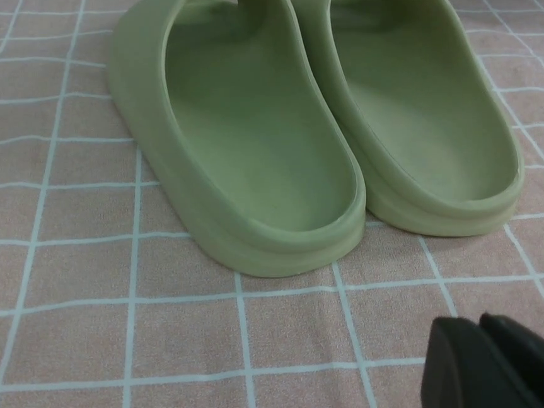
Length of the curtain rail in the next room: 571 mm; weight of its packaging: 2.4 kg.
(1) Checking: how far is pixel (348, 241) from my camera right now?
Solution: around 270 mm
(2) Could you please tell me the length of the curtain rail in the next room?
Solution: 571 mm
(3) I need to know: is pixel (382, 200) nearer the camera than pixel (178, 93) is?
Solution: yes
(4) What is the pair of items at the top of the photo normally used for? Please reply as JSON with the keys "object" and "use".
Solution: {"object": "slip-on shoes", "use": "worn on the feet for casual walking"}
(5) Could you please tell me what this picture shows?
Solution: It shows a pair of sage-green slip-on shoes, seen from the heel end, on a pinkish-brown surface with a pale grid pattern.
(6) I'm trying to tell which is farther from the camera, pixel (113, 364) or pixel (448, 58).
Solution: pixel (448, 58)
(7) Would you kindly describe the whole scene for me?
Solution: Two matching green slip-on shoes sit side by side on a pinkish-brown surface crossed by pale blue-green grid lines. Their open heels face the camera, and their front ends run out of the top of the frame. A dark gripper tip is visible in the bottom right corner.
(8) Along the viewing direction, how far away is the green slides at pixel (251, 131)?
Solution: around 322 mm
